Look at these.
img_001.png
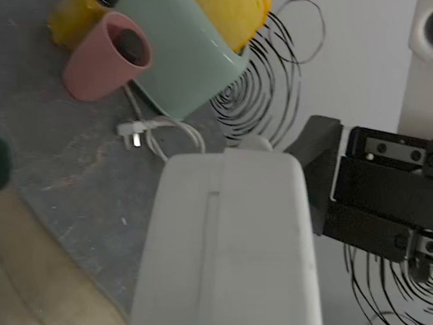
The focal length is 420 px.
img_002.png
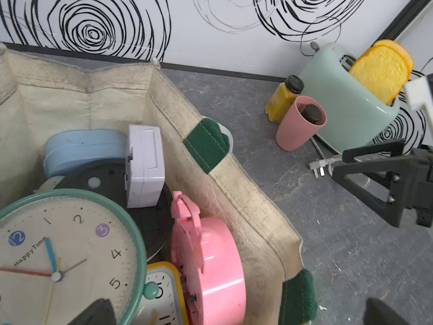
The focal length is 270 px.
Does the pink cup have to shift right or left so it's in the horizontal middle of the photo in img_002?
left
